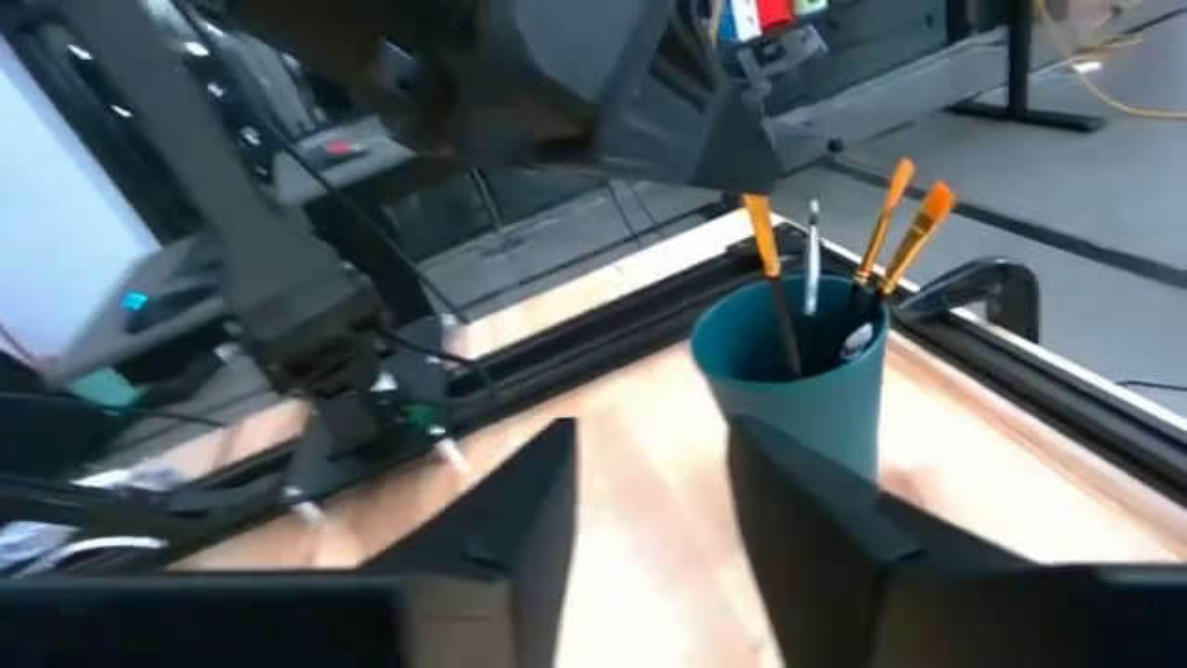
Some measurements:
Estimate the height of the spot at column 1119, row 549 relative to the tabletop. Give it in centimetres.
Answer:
0.0 cm
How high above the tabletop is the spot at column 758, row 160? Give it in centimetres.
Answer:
19.7 cm
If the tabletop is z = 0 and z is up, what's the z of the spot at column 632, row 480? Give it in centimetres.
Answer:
0.0 cm
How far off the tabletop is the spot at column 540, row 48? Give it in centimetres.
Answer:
24.6 cm
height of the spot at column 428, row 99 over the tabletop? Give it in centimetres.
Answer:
24.1 cm
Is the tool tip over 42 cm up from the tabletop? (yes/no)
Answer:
no
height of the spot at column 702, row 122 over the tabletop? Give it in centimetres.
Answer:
21.5 cm
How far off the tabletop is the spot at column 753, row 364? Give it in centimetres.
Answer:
6.8 cm
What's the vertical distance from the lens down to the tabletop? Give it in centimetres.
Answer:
25.3 cm
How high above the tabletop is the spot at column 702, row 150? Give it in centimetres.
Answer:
20.9 cm
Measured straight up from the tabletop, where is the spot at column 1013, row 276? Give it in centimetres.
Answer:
2.9 cm
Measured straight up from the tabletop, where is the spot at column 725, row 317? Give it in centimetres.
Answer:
9.8 cm
